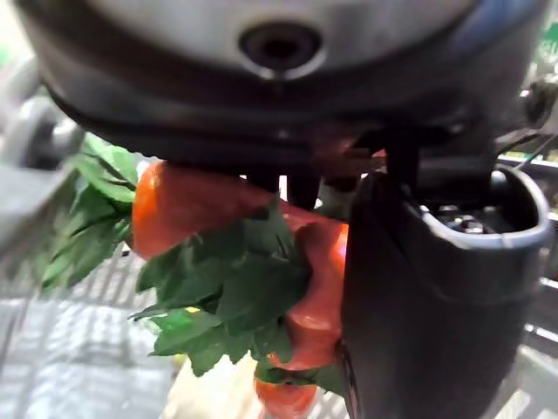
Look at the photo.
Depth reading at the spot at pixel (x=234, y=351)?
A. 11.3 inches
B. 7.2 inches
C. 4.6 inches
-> C
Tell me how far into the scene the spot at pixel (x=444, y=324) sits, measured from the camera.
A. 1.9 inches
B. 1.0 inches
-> A
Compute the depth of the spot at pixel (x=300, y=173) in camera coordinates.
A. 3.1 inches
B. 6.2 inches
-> A
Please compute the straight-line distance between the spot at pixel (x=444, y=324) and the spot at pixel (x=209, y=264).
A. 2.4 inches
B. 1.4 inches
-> A
